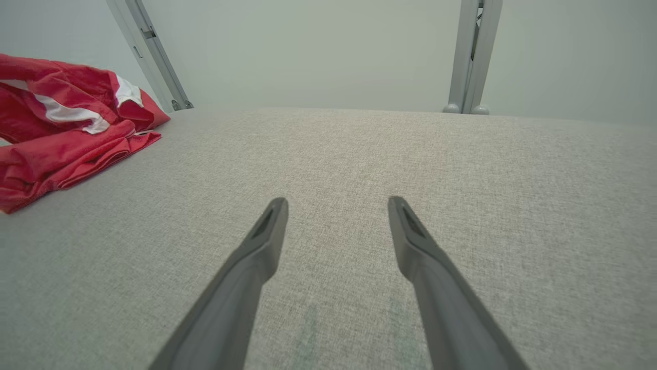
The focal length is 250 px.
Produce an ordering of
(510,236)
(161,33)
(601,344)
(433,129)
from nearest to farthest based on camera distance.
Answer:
(601,344) → (510,236) → (433,129) → (161,33)

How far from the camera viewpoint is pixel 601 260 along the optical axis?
0.468 feet

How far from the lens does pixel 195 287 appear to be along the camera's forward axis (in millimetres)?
173

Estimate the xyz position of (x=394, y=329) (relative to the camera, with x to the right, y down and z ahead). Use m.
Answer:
(0.036, 0.077, 0.135)

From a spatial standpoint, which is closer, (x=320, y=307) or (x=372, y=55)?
(x=320, y=307)

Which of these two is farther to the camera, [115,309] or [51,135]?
[51,135]

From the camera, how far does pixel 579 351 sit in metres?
0.113

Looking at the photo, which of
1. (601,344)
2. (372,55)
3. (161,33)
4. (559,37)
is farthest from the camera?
(161,33)

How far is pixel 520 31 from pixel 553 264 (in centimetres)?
55.9

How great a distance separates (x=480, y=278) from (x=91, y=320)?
0.852 feet

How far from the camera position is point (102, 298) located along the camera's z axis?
0.181m

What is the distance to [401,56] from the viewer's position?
618 mm

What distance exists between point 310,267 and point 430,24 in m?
0.612

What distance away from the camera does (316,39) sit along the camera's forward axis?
675 mm

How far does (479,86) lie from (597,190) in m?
0.492

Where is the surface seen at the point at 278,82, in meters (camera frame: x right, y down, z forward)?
(-0.155, -0.322, 0.803)

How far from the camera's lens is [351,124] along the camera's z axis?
1.101 ft

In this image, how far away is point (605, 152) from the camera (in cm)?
22.1

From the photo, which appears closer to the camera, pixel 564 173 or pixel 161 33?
pixel 564 173

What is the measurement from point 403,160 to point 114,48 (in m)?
0.950

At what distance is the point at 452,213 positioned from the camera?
187 millimetres

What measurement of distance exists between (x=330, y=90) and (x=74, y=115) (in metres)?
0.576

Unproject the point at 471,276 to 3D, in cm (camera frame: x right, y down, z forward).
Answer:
(8.5, 5.4, 14.8)
